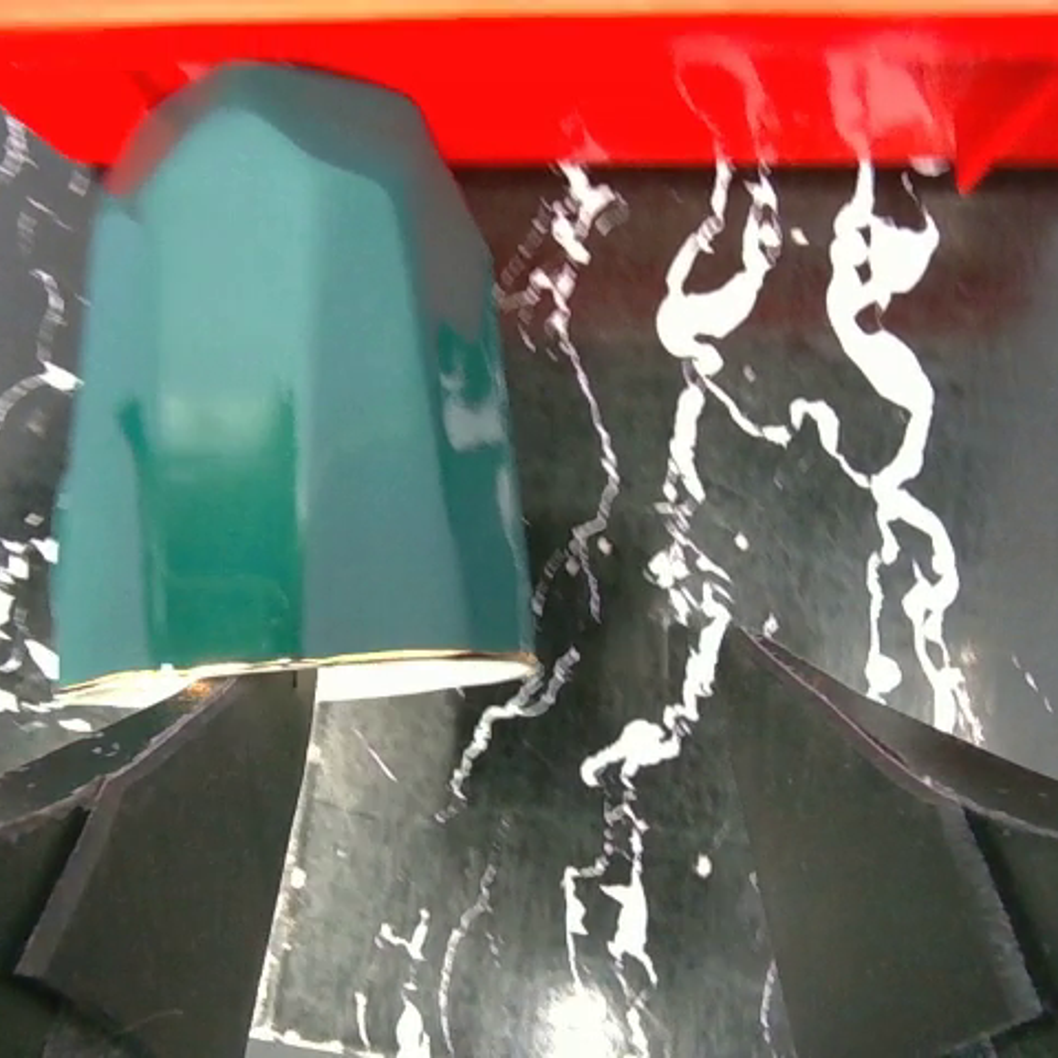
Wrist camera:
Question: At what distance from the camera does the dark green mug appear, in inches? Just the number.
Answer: 4.9

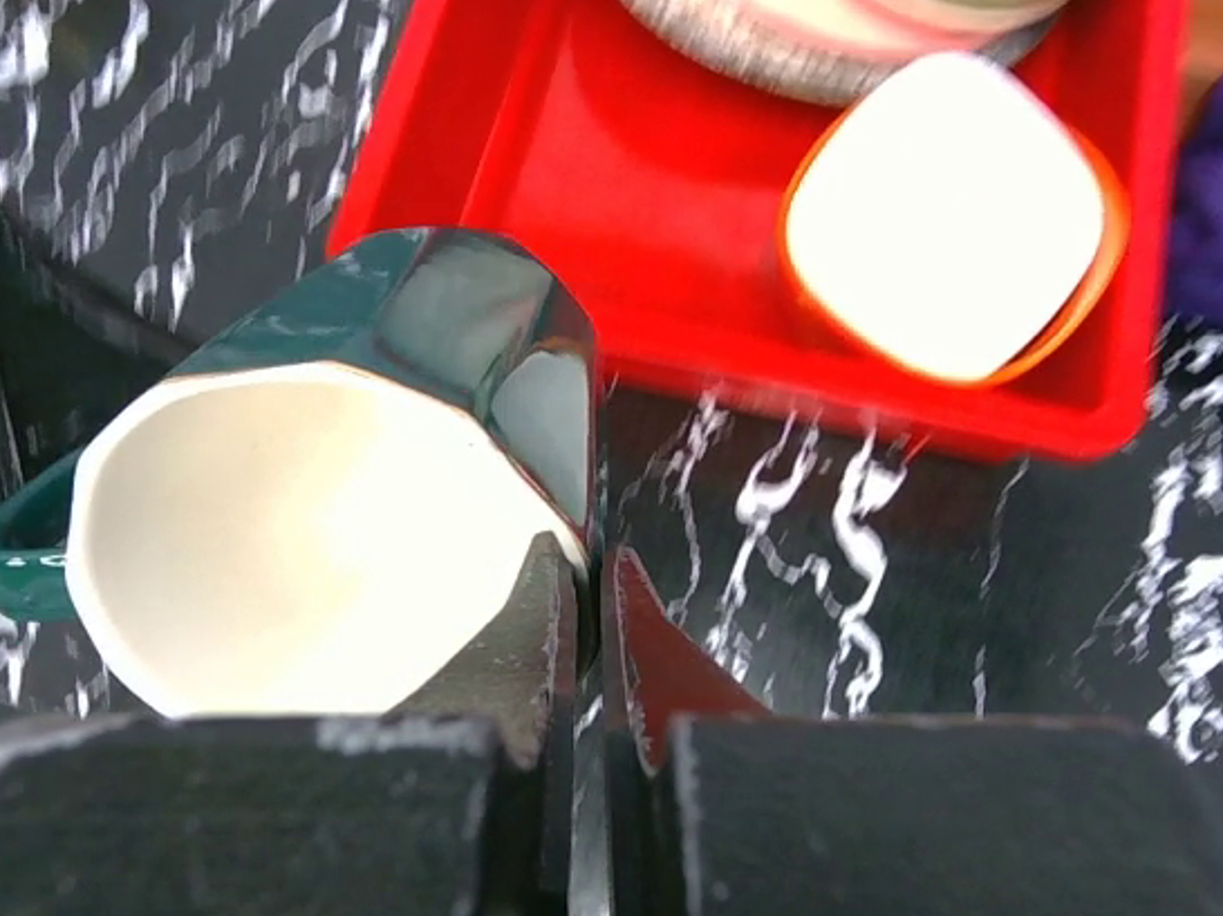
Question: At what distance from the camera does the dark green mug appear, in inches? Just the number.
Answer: 5.9

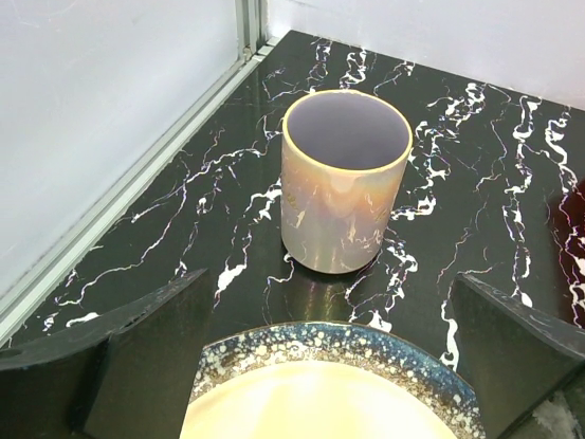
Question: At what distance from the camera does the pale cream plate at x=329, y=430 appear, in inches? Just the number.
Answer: 9.9

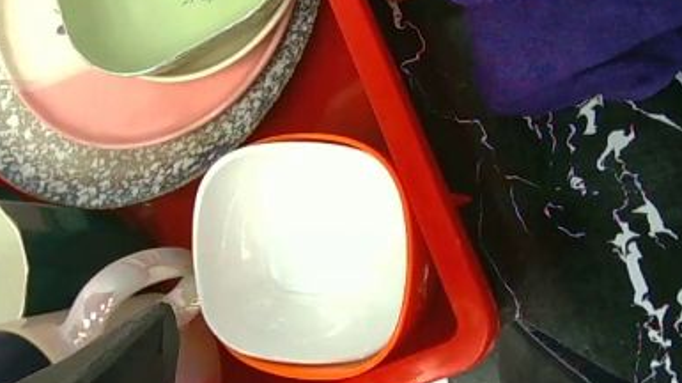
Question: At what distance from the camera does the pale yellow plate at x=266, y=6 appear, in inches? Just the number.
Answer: 13.6

